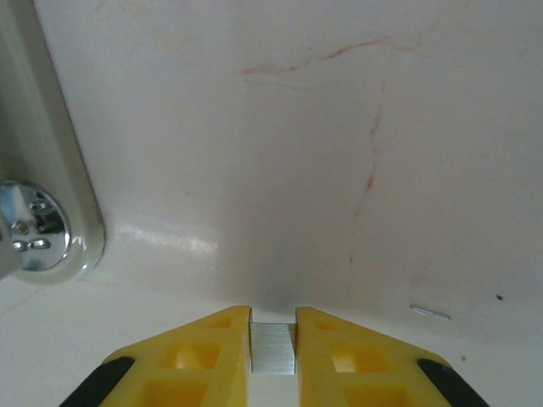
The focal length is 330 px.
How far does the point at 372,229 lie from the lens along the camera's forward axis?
3.71 inches

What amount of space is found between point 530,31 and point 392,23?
0.102 ft

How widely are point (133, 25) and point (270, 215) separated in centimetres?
6.1

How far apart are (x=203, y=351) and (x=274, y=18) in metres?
0.079

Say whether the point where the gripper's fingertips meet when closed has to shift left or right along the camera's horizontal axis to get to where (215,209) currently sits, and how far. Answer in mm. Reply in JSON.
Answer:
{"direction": "left", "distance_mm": 17}

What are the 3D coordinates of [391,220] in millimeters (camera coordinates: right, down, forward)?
(34, 5, 93)

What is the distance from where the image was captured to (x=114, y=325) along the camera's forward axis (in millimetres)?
114

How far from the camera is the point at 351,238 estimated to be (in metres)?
0.096

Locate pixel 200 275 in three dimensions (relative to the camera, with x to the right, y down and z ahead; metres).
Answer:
(-0.022, 0.023, 0.105)

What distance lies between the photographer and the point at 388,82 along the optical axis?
8.2cm

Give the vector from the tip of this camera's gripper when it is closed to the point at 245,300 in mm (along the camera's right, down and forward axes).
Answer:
(-9, -3, 12)

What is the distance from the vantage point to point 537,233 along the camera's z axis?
0.090m

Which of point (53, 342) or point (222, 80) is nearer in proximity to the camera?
point (222, 80)

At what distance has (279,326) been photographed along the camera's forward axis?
9.1 cm

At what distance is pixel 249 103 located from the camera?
87 millimetres

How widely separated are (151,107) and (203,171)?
2.2 cm

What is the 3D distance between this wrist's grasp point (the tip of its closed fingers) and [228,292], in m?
0.019

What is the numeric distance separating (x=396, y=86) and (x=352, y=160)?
0.069 feet

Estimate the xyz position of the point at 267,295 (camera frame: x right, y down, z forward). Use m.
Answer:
(-0.001, 0.029, 0.104)

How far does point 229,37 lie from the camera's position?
8.2cm

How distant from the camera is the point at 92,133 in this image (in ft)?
0.307

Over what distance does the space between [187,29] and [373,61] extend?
47 millimetres

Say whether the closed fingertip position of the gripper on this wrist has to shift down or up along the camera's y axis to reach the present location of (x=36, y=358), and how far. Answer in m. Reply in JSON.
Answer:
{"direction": "down", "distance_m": 0.024}

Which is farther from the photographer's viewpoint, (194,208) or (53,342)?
(53,342)

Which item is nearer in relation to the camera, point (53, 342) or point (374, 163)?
point (374, 163)
